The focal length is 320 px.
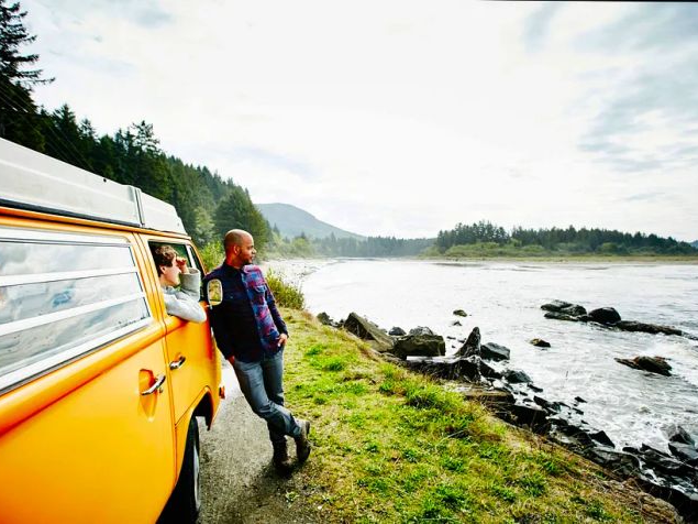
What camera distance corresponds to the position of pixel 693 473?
6.20 meters

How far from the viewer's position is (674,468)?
626cm

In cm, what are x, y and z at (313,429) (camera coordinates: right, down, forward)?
(-51, 237, 445)

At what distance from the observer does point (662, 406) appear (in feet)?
30.4

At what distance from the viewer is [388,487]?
343 centimetres

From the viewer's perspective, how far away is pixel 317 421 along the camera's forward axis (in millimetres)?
4690

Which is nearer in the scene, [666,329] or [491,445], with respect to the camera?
[491,445]

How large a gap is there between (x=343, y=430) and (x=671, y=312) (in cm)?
2822

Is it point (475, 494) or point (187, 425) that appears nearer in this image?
point (187, 425)

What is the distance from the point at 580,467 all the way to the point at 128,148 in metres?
58.0

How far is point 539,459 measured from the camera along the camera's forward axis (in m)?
4.14

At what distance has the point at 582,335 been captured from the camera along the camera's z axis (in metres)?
16.9

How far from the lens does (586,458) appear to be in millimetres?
5432

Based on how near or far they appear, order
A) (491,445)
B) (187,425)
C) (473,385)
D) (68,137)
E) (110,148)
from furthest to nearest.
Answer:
(110,148) → (68,137) → (473,385) → (491,445) → (187,425)

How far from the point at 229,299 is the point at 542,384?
10.8 meters

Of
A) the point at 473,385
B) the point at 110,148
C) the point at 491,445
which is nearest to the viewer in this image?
the point at 491,445

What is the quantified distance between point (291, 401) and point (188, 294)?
3072mm

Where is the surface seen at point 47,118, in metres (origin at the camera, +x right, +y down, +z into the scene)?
(-27.83, -13.21, 28.17)

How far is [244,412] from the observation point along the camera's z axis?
483cm

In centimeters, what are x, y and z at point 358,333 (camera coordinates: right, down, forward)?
(36, 281, 1255)

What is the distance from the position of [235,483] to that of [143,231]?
2.83 meters

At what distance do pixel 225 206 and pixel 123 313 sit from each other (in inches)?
2550

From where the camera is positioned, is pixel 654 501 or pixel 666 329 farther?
pixel 666 329
